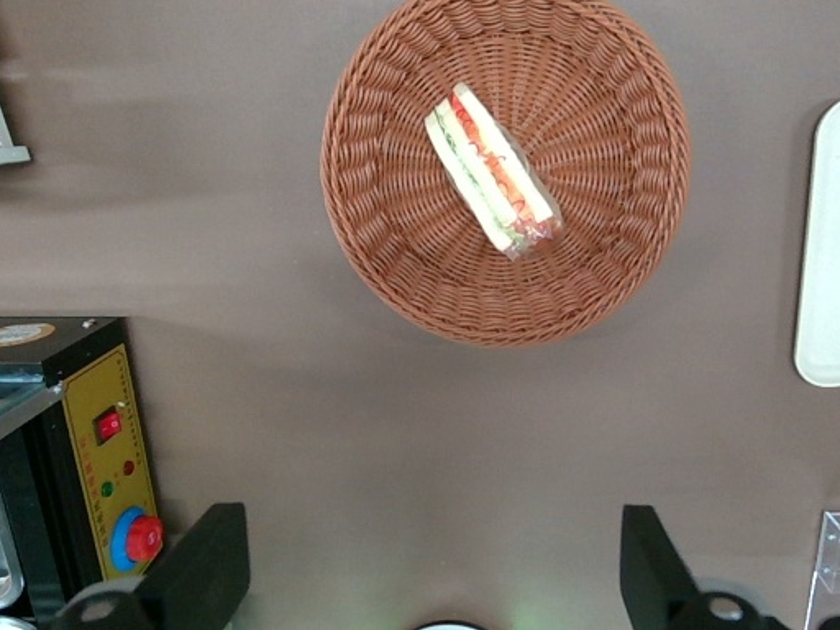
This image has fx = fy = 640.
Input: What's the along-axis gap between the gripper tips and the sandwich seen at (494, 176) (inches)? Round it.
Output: 12 inches
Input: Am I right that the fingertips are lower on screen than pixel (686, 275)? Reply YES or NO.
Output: YES
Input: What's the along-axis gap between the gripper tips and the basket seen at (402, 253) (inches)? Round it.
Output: 16 inches
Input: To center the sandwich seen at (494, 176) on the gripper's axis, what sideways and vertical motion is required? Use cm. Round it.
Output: 2 centimetres right; 10 centimetres up
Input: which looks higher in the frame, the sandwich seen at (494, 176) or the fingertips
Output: the sandwich seen at (494, 176)
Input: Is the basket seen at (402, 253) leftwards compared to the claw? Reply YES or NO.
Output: YES
